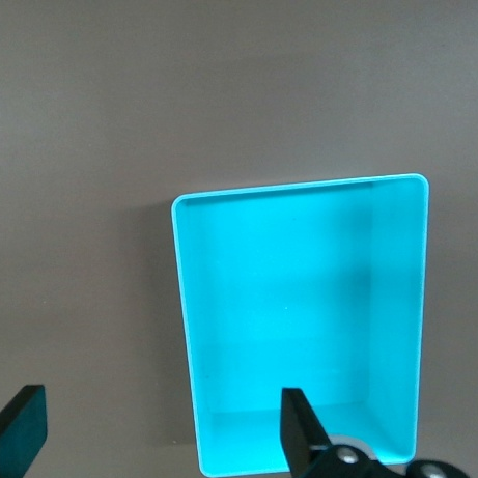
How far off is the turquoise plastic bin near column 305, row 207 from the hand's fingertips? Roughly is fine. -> About 0.36 metres from the turquoise plastic bin near column 305, row 207.
